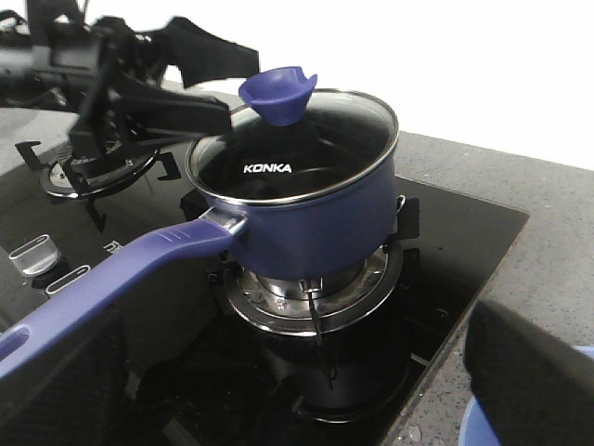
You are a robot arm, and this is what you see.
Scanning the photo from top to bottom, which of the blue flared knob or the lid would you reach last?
the lid
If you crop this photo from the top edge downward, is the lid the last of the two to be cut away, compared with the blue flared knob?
yes
